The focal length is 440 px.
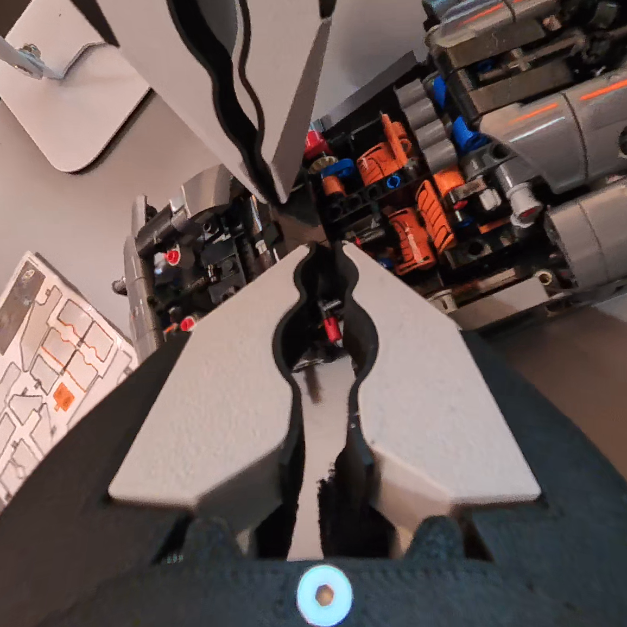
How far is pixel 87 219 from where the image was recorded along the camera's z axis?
0.268 meters

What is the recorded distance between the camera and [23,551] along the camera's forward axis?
0.197 ft

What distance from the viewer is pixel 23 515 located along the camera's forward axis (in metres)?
0.064

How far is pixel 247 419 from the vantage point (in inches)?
3.00

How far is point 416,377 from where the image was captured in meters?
0.083

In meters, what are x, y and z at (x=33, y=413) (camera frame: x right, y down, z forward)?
(-0.158, 0.056, 0.257)

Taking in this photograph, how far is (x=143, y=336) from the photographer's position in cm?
18.4

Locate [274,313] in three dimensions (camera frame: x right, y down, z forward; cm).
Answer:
(-0.9, 0.0, 10.0)

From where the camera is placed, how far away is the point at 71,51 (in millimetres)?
292

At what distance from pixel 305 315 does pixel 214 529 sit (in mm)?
55

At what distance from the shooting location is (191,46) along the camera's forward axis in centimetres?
11.4

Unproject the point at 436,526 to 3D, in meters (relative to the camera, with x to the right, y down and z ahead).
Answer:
(0.017, 0.028, 0.060)

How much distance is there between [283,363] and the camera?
88 millimetres
